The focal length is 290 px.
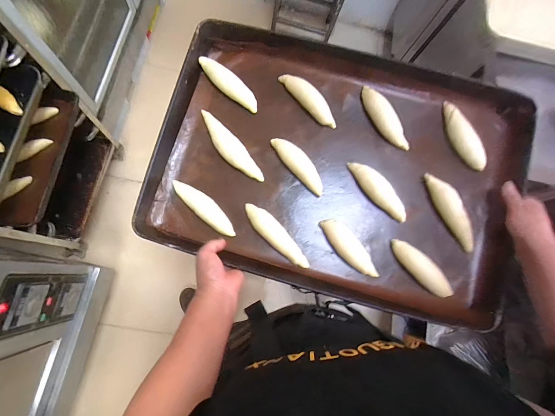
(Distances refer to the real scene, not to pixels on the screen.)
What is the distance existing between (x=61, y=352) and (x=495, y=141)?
1.201m

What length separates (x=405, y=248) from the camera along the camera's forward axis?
0.484 m

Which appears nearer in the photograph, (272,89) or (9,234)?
(272,89)

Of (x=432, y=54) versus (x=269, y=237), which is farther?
(x=432, y=54)

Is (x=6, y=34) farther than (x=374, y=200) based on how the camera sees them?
Yes

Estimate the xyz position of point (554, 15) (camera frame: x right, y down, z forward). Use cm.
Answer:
(62.4, -43.4, 64.9)

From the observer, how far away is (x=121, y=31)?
3.680 feet

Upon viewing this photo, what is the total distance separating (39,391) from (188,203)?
768 mm

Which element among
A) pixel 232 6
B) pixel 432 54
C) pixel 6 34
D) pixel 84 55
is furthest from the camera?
pixel 232 6

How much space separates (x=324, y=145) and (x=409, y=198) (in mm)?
181

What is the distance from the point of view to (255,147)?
1.793ft

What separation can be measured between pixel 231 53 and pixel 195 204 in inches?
11.49

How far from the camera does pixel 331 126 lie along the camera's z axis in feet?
1.719

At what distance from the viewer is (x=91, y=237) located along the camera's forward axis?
3.832 feet

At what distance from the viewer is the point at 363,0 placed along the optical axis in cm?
153.5

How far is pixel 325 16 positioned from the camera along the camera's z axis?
1585mm

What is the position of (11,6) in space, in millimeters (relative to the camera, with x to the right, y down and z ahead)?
(-605, -459, 655)

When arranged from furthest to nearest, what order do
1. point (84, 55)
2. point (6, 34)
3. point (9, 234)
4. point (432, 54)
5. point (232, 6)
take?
1. point (232, 6)
2. point (432, 54)
3. point (84, 55)
4. point (9, 234)
5. point (6, 34)

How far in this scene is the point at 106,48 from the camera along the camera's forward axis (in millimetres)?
1078

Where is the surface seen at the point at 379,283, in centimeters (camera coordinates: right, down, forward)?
(17.5, 13.0, 49.2)

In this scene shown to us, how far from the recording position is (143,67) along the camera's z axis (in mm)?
1391

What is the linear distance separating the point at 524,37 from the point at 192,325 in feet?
3.281

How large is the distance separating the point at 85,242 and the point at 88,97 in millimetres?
555
